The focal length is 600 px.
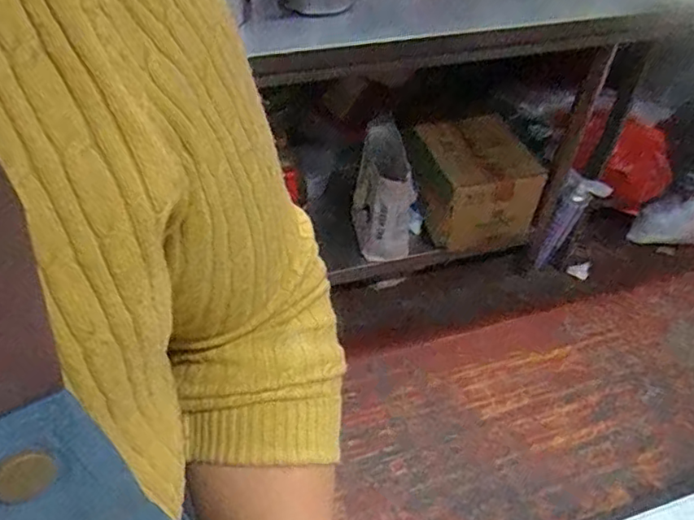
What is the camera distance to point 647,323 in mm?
1626

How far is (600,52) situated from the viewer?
40.12 inches

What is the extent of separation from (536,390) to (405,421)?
0.357 m

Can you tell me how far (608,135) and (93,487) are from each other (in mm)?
1536

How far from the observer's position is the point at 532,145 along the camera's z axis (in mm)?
1446

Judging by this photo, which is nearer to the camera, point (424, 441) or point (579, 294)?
point (424, 441)

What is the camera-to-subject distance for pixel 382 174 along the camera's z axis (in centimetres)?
131.2

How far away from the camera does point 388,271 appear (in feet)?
5.197

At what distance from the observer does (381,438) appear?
1362mm

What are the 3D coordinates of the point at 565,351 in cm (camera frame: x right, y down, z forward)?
(57.3, 24.0, 156.6)

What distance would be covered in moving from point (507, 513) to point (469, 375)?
1.073ft

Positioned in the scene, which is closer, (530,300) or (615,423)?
(615,423)

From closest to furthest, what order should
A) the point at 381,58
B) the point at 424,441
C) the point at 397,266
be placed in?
the point at 381,58, the point at 424,441, the point at 397,266

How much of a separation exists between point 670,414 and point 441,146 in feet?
2.814

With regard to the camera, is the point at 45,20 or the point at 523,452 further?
the point at 523,452

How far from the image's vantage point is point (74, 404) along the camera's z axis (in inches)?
6.42

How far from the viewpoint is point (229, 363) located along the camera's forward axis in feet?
1.049

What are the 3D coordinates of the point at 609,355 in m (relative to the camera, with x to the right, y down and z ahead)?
(0.679, 0.247, 1.542)

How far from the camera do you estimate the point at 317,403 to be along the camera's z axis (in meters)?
0.332

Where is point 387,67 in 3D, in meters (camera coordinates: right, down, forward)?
(0.080, -0.378, 1.175)

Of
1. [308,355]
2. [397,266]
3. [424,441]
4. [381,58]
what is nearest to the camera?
[308,355]

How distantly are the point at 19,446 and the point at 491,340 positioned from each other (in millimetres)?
1546

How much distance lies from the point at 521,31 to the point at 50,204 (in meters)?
0.996
